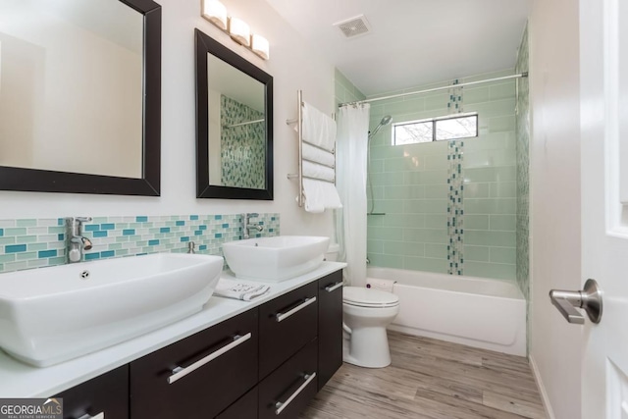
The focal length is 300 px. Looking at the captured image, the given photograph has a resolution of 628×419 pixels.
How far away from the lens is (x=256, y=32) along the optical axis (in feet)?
6.04

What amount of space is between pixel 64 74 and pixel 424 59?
2.62 metres

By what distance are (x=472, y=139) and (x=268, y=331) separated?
9.23ft

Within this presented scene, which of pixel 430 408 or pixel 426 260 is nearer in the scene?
pixel 430 408

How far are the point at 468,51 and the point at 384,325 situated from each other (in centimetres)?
236

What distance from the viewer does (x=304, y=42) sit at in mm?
2338

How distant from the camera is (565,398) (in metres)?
1.30

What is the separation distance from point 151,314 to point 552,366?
73.5 inches

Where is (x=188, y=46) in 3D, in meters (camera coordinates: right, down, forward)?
(-0.59, -0.77, 1.39)

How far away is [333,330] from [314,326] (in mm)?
252

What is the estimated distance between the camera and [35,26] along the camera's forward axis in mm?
943

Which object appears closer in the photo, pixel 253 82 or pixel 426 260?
pixel 253 82

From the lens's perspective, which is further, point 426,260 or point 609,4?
point 426,260

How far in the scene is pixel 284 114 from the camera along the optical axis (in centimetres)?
208

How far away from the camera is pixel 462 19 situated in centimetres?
209

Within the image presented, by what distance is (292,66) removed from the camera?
2.19 metres

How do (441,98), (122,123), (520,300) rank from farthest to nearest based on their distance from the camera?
(441,98) > (520,300) > (122,123)

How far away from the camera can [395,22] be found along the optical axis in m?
2.11

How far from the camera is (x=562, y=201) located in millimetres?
1303

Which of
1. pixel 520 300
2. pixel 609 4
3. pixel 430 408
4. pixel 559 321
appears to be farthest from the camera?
pixel 520 300

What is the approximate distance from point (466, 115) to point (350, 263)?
6.35 ft

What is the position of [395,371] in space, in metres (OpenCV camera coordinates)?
(0.57, 1.12, 2.05)

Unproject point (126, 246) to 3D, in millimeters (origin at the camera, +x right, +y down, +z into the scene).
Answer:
(-709, 141, 1117)
